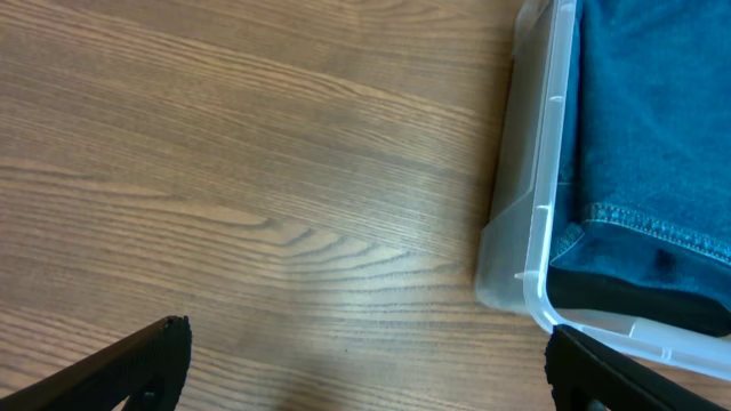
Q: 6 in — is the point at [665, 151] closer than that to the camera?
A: no
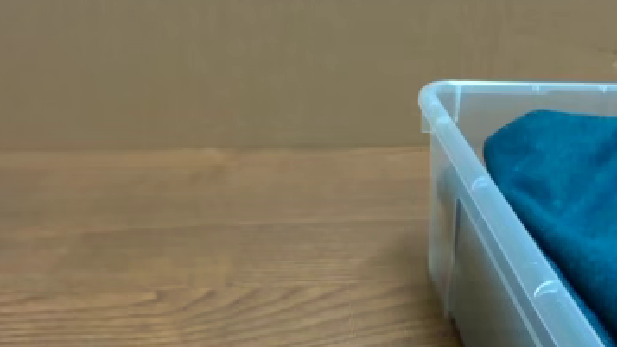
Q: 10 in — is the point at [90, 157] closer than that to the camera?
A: no
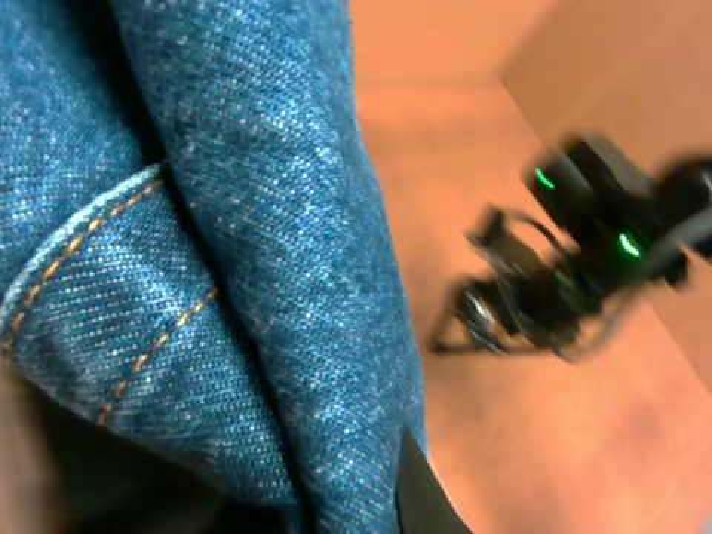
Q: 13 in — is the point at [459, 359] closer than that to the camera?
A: no
